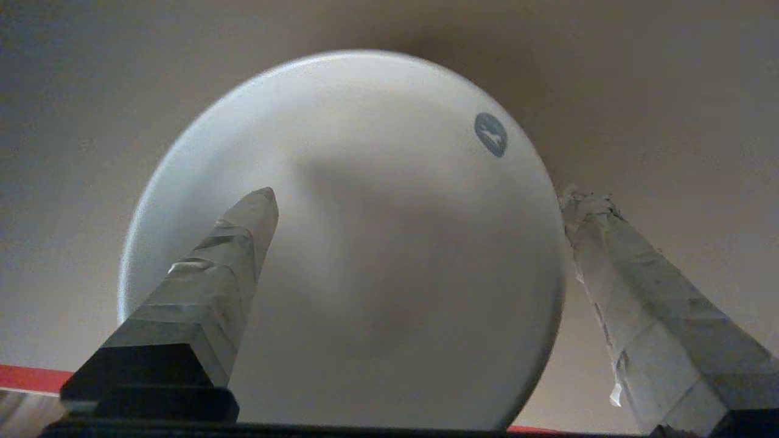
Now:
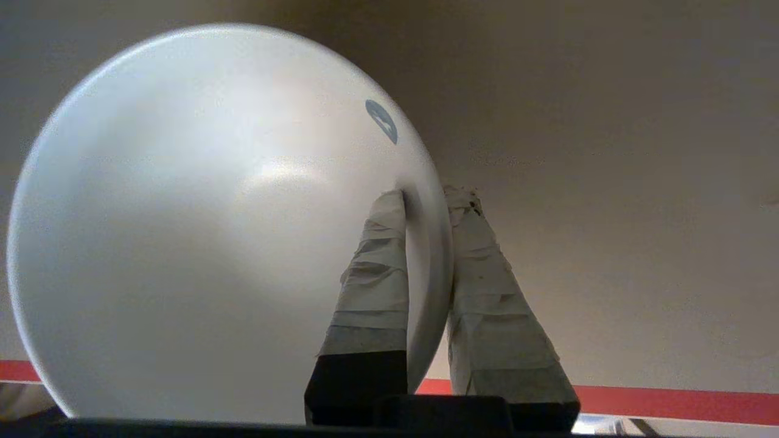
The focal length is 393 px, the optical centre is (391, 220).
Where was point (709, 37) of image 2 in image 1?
[737, 134]
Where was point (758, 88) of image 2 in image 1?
out of view
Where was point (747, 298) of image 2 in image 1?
out of view
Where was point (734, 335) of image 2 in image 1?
out of view
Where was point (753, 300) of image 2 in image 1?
out of view
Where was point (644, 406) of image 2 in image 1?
out of view
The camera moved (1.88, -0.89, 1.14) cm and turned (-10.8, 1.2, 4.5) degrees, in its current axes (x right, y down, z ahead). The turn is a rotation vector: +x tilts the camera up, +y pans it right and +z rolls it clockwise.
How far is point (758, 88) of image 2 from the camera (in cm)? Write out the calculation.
Match in image 1: out of view, so can't triangulate
Depth ≈ 12.4 cm
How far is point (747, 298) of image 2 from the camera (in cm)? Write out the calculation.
Match in image 1: out of view, so can't triangulate
Depth ≈ 11.9 cm
